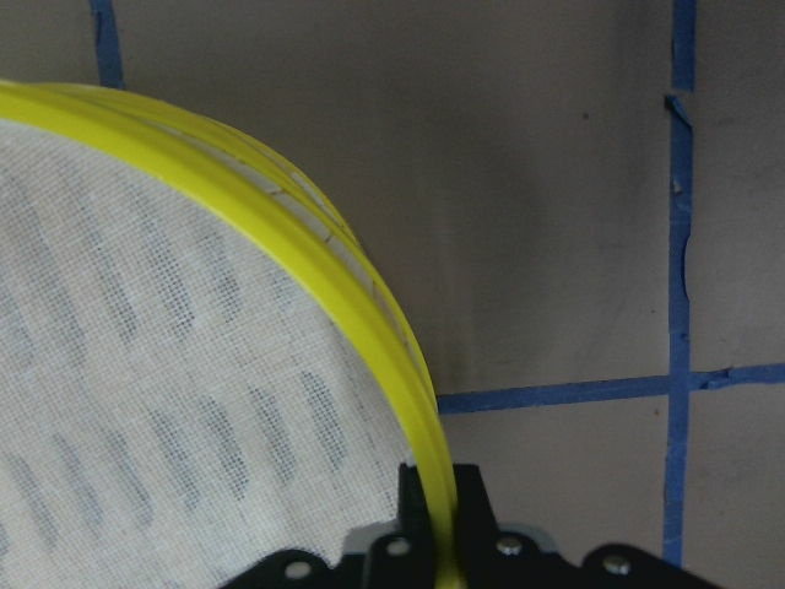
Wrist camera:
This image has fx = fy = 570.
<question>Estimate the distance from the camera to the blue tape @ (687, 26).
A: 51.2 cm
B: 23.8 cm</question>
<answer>B</answer>
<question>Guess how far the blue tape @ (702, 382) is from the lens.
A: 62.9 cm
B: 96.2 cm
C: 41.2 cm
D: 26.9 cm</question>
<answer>D</answer>
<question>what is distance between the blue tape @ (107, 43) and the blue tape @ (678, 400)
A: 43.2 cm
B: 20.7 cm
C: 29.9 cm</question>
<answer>C</answer>
